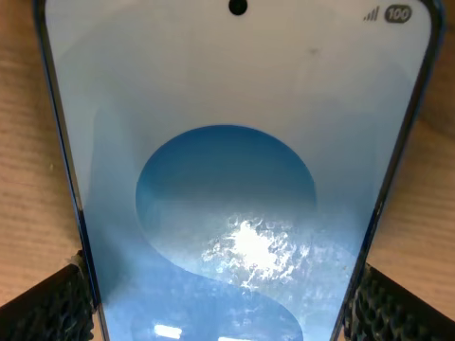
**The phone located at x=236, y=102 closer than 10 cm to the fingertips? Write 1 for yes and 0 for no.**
1

